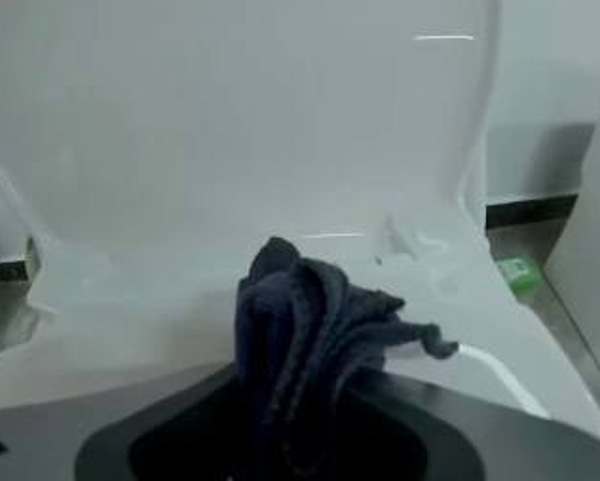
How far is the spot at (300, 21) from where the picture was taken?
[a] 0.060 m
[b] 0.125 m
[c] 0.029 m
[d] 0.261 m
[b]
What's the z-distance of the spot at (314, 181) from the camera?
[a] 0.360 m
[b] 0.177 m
[b]
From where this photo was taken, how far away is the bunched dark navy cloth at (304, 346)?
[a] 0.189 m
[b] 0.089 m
[b]
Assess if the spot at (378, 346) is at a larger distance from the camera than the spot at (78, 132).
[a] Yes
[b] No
[b]
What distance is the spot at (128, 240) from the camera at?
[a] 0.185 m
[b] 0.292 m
[a]
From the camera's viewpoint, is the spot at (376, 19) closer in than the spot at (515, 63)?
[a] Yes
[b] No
[a]
